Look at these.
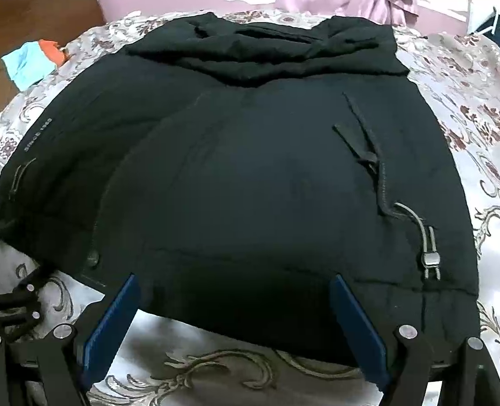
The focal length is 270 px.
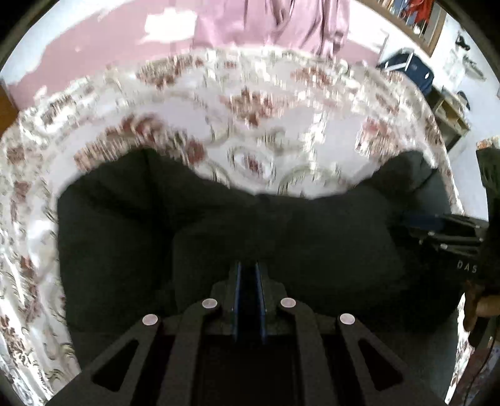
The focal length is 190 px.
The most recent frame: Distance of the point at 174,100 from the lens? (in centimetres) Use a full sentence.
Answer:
The point at 174,100 is at a depth of 27.8 cm.
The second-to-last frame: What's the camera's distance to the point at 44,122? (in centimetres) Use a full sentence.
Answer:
The point at 44,122 lies at roughly 27.6 cm from the camera.
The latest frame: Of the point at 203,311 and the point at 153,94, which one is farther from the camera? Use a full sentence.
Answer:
Between the point at 153,94 and the point at 203,311, the object deeper in the scene is the point at 153,94.
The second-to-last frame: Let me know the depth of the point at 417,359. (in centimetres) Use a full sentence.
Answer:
The camera depth at the point at 417,359 is 5.7 cm.
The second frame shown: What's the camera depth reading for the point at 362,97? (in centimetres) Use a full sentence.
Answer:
From the lens, the point at 362,97 is about 50.6 cm away.
